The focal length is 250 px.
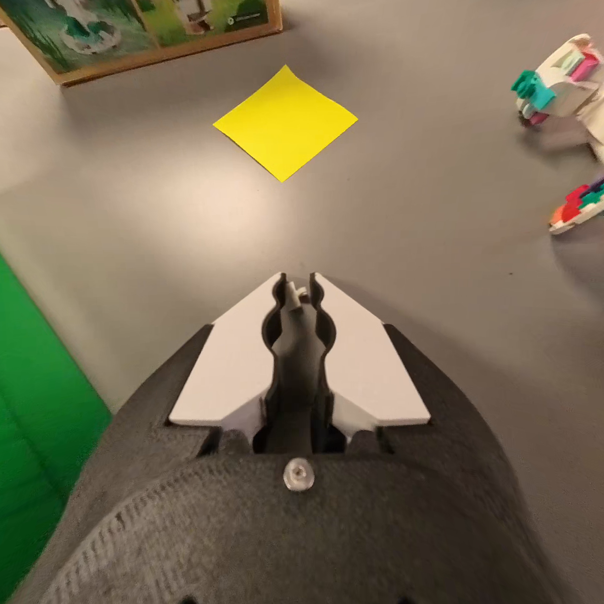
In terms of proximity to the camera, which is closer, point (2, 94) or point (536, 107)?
point (536, 107)

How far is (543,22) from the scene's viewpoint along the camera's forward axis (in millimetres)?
203

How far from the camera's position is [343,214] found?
0.166 meters

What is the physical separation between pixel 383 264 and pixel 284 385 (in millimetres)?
92

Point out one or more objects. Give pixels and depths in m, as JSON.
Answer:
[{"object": "bright yellow paper square", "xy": [285, 123], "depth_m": 0.190}, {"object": "vivid green bin", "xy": [36, 376], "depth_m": 0.114}]

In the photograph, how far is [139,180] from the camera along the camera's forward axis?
0.601 ft

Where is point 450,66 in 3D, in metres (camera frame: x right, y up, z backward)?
(0.115, 0.182, -0.196)

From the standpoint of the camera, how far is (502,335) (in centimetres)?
14.0

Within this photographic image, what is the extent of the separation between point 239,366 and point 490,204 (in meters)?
0.183

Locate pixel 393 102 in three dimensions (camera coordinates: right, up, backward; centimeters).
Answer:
(6.9, 15.0, -19.0)

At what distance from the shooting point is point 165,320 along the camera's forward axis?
0.153 m

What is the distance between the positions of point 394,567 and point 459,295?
0.140 m

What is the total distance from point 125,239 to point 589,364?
0.922 feet

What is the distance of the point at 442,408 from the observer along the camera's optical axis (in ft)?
0.219

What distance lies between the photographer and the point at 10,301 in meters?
0.141

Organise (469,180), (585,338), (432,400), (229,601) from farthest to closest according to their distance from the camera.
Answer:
1. (469,180)
2. (585,338)
3. (432,400)
4. (229,601)

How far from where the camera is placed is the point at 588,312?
14.0 centimetres

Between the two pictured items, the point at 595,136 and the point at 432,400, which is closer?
the point at 432,400
